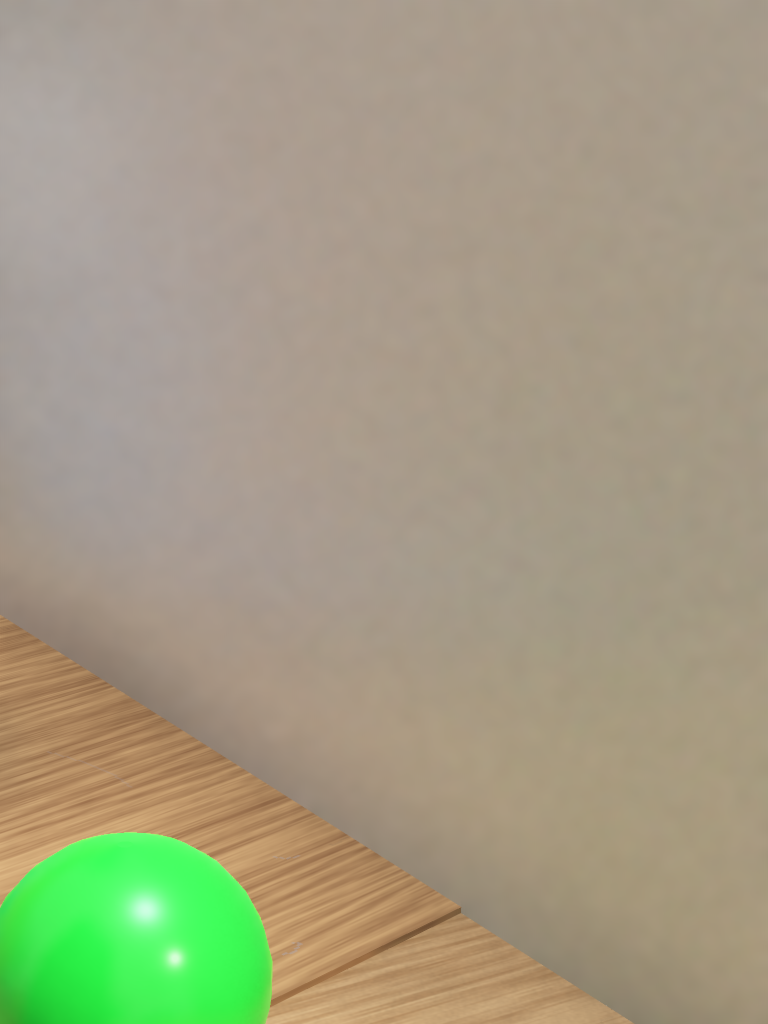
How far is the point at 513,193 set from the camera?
0.278 m

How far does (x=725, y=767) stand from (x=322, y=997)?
0.252 ft

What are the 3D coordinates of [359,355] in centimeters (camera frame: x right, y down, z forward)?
(-0.4, -2.8, 31.9)

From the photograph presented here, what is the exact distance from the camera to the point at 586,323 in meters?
0.267

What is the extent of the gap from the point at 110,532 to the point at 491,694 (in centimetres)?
14.4

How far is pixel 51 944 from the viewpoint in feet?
0.741

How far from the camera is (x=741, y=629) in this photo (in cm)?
24.7

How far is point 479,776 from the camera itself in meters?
0.303

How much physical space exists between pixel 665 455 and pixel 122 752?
16.8cm

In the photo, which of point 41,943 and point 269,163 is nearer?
point 41,943

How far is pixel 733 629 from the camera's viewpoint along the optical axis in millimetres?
249

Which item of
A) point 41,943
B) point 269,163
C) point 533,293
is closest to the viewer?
point 41,943

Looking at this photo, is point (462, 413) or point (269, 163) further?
point (269, 163)

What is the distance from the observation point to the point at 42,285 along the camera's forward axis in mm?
430

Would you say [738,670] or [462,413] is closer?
[738,670]

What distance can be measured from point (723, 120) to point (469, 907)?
0.144 metres

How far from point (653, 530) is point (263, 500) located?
0.370 ft

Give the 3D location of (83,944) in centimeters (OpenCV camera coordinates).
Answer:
(-3.8, 5.5, 22.5)

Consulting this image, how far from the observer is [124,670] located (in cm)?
41.6

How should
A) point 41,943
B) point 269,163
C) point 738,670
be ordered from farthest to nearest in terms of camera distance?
point 269,163 > point 738,670 > point 41,943

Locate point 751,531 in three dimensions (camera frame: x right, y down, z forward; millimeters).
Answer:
(50, 3, 244)

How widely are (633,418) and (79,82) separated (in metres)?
0.194

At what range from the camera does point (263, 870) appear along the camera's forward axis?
1.064 ft
